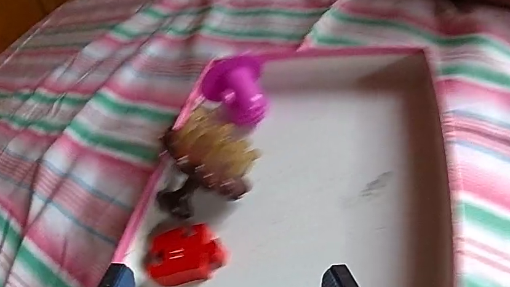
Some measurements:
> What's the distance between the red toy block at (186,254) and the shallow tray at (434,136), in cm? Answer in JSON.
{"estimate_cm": 18}
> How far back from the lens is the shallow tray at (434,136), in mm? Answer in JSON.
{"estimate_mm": 225}
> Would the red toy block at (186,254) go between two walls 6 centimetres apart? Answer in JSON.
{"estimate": true}
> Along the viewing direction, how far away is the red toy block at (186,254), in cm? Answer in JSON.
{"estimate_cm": 22}
